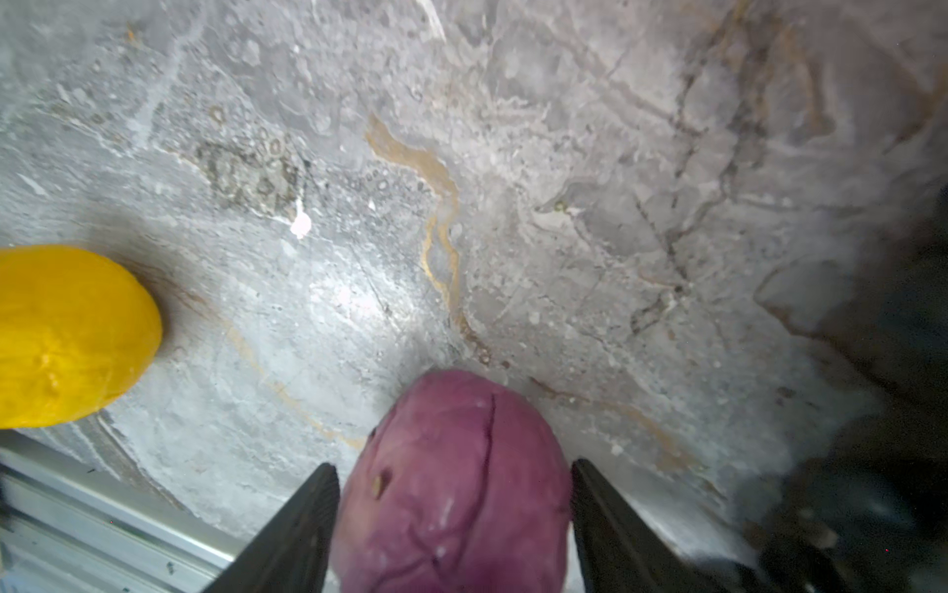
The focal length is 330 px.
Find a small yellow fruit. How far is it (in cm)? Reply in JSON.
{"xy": [80, 319], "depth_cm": 9.6}
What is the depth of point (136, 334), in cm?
10.9
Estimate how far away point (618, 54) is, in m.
0.077
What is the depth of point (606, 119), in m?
0.081
